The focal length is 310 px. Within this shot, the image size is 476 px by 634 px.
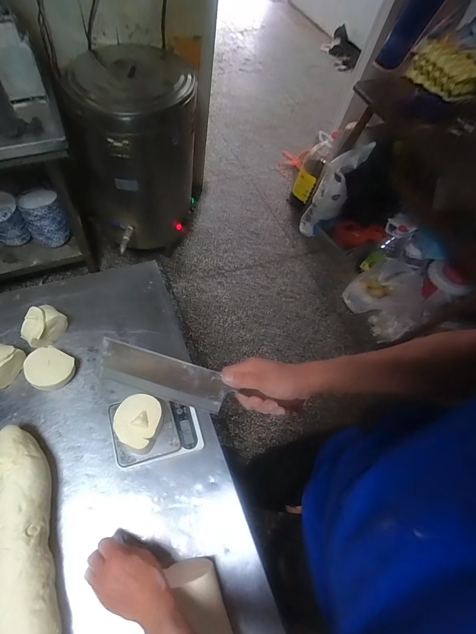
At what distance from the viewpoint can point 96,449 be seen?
1.853 feet

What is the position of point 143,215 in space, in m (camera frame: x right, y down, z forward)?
(-0.521, -0.520, 1.606)

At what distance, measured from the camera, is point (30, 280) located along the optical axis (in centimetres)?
163.6

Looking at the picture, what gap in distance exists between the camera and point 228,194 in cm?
250.9

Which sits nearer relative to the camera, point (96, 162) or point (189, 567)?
point (189, 567)

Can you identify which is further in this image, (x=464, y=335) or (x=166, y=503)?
(x=166, y=503)

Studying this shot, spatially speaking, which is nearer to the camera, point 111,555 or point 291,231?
point 111,555

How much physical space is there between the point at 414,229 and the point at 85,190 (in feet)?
6.121

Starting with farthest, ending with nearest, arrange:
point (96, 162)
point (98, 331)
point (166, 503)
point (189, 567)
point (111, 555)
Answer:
1. point (96, 162)
2. point (98, 331)
3. point (166, 503)
4. point (189, 567)
5. point (111, 555)

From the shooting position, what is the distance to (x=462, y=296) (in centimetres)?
206.2

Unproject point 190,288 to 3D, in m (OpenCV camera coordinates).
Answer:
(-0.314, -0.157, 1.871)

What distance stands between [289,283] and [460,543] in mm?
1901

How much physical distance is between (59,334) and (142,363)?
33.1cm

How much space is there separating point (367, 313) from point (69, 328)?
1.752m

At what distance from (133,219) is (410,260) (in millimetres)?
1716

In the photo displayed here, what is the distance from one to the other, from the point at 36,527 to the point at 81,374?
0.981 ft

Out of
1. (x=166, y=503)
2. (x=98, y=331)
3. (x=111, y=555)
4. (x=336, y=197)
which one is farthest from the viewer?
(x=336, y=197)

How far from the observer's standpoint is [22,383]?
0.603 metres

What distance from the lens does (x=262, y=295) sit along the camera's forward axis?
1.967 m

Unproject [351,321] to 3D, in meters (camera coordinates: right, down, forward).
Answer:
(0.640, 0.046, 1.990)

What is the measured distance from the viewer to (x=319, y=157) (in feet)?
7.629

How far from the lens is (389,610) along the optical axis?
25.9 centimetres

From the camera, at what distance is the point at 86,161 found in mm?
1334
